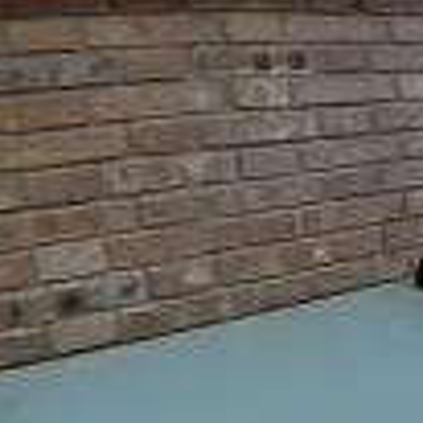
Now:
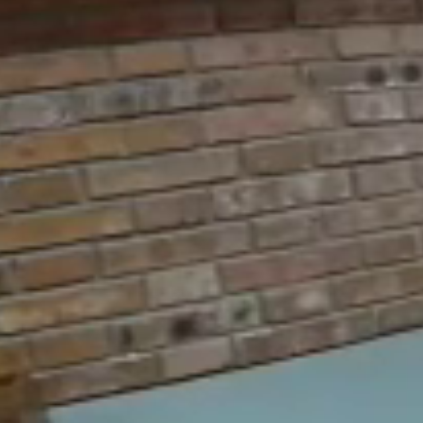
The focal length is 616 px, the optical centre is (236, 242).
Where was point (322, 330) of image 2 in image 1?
[206, 305]
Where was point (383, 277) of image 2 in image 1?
[266, 255]
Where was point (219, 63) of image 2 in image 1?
[111, 43]
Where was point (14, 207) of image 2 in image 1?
out of view
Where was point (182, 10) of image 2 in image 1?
out of view
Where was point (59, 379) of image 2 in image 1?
out of view
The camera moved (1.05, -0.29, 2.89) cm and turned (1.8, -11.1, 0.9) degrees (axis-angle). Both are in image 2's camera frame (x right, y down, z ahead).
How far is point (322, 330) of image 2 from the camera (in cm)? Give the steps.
Match in image 1: (206, 305)
Lens distortion: small
Corrected for the turn = (206, 305) rotated by (-1.8, 11.1, -0.9) degrees = (327, 325)
Disparity in x = 327 - 322 = 5 px, too small to triangulate
Depth by eye: about 99.4 cm
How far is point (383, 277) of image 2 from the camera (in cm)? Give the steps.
Match in image 1: (266, 255)
Lens distortion: small
Corrected for the turn = (266, 255) rotated by (-1.8, 11.1, -0.9) degrees = (389, 274)
Disparity in x = 389 - 383 = 6 px, too small to triangulate
Depth by eye: about 101.7 cm
